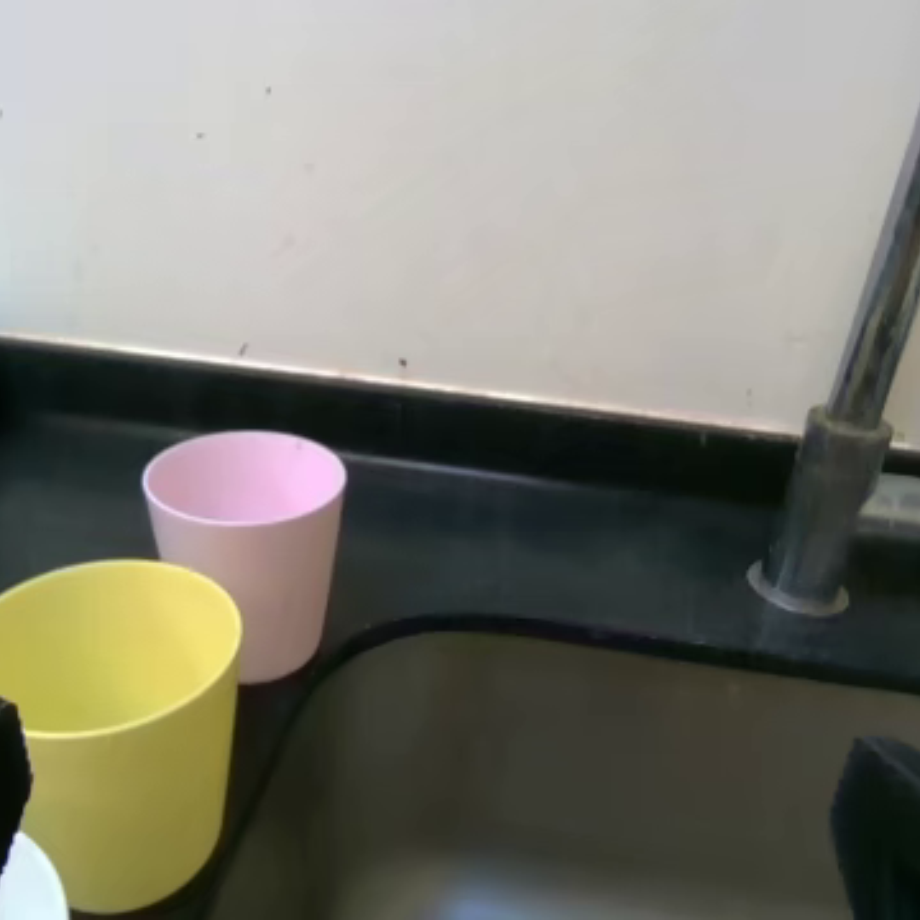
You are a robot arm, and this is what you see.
Should the end effector go left or right so it's aligned with the tap at (847, 499)?
right
Should the end effector go left or right so it's aligned with the yellow cup at (108, 642)?
left
Should the end effector go left or right so it's aligned with the pink cup at (244, 486)?
left
How far in front of the end effector tip, along its axis, is the yellow cup at (108, 642)? A rough figure will do. Don't use digits.
thirteen centimetres
